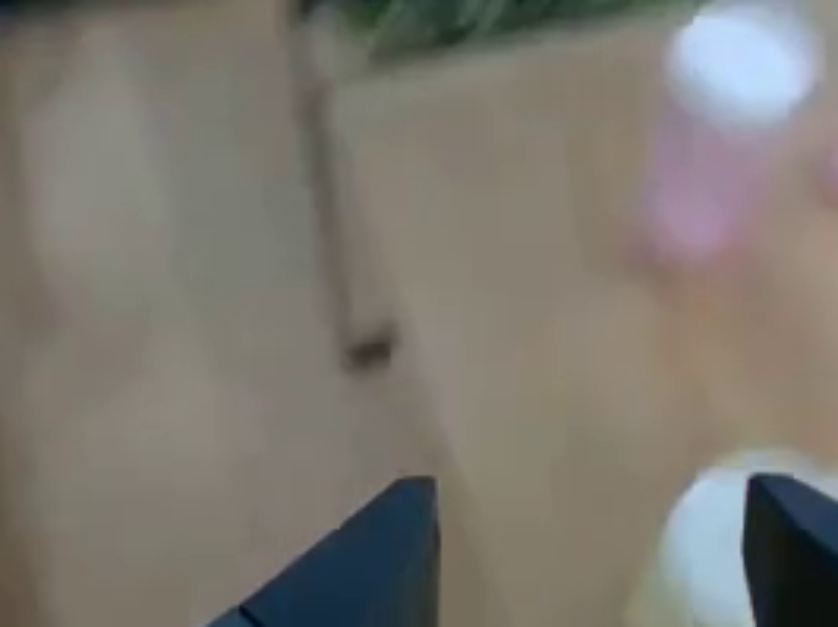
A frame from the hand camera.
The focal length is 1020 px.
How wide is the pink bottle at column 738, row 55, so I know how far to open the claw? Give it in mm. 25 mm, roughly.
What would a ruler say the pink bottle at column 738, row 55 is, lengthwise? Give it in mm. It's about 60 mm long.
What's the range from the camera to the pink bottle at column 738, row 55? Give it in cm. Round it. Estimated at 19 cm.
